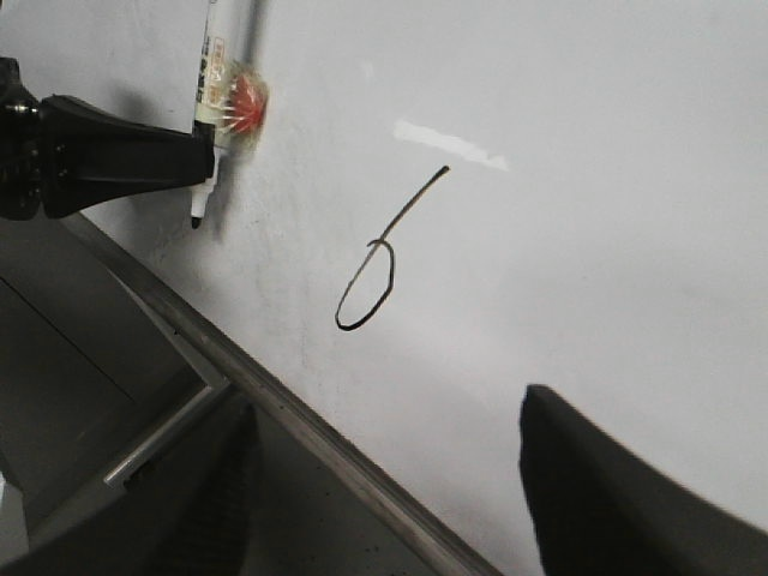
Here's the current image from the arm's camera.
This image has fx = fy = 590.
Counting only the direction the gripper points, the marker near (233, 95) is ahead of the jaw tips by twenty-two centimetres.
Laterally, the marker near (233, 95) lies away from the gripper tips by eight centimetres left.
